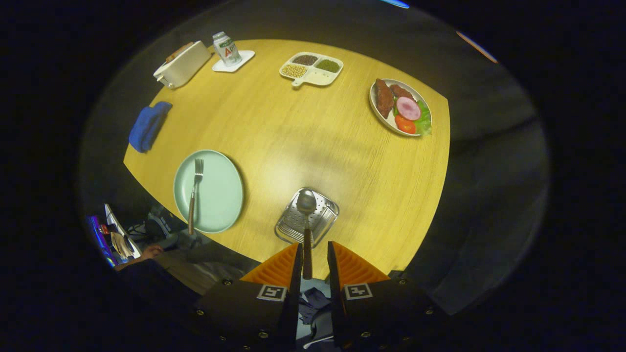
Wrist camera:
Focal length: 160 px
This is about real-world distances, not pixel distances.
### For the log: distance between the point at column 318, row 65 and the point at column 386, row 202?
467 millimeters.

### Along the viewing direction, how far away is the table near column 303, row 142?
343 millimeters.

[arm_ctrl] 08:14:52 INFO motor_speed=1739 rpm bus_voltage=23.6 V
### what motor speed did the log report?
The log reported a motor speed of 1739 rpm.

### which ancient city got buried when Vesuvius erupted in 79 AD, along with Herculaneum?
Pompeii

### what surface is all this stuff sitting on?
It's on a light wood-look tabletop with dark surroundings.

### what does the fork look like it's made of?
It looks like metal, probably stainless steel.

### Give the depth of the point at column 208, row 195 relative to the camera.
315 millimeters.

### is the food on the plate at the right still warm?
Can't tell from a photo, since it doesn't show the food's temperature.

